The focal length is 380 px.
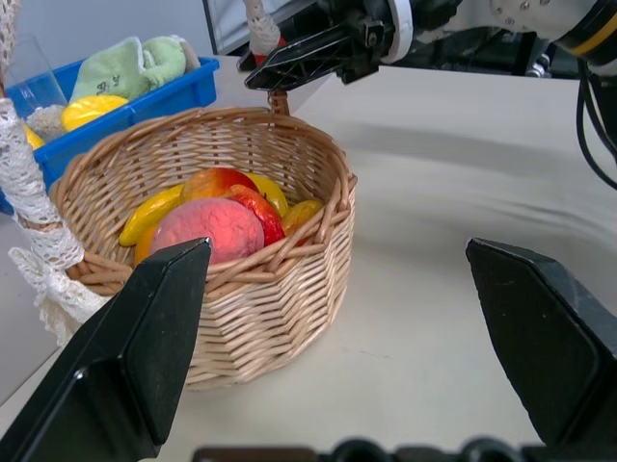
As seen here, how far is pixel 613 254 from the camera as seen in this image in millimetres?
301

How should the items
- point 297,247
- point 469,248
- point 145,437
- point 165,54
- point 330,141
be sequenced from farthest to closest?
point 165,54, point 330,141, point 297,247, point 469,248, point 145,437

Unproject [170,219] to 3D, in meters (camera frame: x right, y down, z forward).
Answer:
(-0.075, -0.007, 0.206)

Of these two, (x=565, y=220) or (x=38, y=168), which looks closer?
(x=38, y=168)

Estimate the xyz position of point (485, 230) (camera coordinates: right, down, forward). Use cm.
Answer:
(15.6, -0.1, 33.3)

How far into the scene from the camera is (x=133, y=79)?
50.7 centimetres

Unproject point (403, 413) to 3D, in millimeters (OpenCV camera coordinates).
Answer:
(55, 106, 220)

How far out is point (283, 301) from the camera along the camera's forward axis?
20.9cm

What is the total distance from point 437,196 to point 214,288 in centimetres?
26.3

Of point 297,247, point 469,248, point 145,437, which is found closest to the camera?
point 145,437

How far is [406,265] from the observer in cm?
30.7

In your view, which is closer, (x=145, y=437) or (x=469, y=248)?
(x=145, y=437)

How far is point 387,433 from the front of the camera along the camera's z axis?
21.2 cm

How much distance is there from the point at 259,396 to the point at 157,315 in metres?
0.188

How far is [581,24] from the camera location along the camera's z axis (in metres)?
0.243

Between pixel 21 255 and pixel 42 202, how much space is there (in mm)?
40

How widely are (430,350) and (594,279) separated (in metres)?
0.147

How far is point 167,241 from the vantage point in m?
0.196

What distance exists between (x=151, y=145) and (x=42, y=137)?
307 millimetres

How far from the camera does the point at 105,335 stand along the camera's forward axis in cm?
6.1

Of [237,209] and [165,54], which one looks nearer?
[237,209]

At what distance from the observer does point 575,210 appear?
13.53 inches

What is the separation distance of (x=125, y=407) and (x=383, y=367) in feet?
0.670
